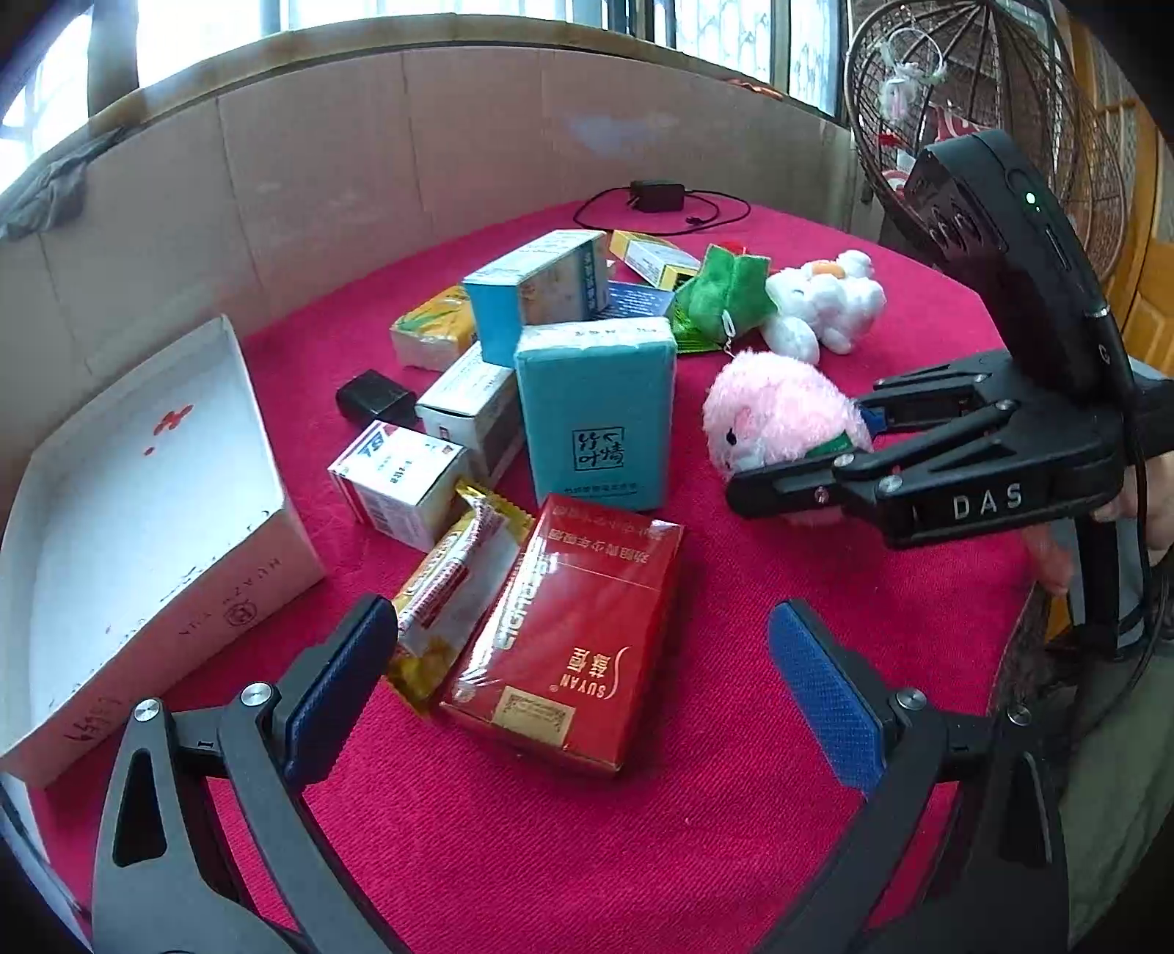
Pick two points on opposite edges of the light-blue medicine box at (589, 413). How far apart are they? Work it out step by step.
Real size ≈ 5.0 cm
Opposite edges: (523, 413), (671, 413)
Size in the image = 671 − 523 = 148 px
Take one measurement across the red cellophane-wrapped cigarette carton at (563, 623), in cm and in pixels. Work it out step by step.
Real size ≈ 5.0 cm
Opposite edges: (496, 600), (657, 655)
Size in the image = √((657 − 496)² + (655 − 600)²) = 170 px
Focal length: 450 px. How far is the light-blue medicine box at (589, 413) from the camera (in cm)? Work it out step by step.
Distance from the camera = focal length × real size ÷ size in the image = 450 × 5.0 ÷ 148 = 15.2 cm
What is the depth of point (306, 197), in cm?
31.2
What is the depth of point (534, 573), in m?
0.14
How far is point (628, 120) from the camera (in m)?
0.55
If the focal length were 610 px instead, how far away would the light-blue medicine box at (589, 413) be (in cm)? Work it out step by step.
Distance from the camera = focal length × real size ÷ size in the image = 610 × 5.0 ÷ 148 = 20.6 cm
